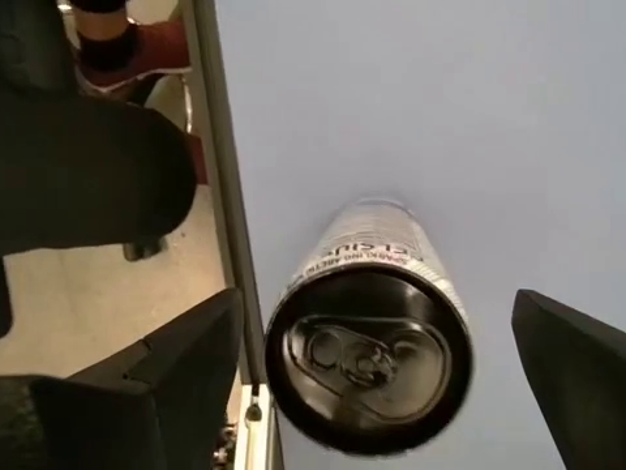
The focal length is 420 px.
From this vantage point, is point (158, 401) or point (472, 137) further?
point (472, 137)

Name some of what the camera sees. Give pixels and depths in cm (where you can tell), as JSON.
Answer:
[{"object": "black rail", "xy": [230, 196], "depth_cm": 23.9}, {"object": "upright silver can", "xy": [372, 346]}]

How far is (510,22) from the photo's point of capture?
214 millimetres

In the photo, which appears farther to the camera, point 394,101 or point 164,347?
point 394,101

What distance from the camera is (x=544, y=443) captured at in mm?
234

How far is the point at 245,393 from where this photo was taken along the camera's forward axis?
23.7 centimetres

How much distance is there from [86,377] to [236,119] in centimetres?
19.6

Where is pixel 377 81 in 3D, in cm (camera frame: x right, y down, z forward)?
(3.5, -8.3, 22.7)

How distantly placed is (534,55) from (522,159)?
0.055m

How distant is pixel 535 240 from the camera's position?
0.222m

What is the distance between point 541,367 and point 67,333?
3.885ft

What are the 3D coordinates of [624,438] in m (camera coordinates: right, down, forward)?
(0.051, 0.034, 0.065)

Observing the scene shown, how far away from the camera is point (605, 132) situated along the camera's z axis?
0.213 meters

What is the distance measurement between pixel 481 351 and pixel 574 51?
170 millimetres

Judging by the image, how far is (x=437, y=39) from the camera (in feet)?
0.724

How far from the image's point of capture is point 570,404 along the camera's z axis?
0.257 feet

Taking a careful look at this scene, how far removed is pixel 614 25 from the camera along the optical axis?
0.208m
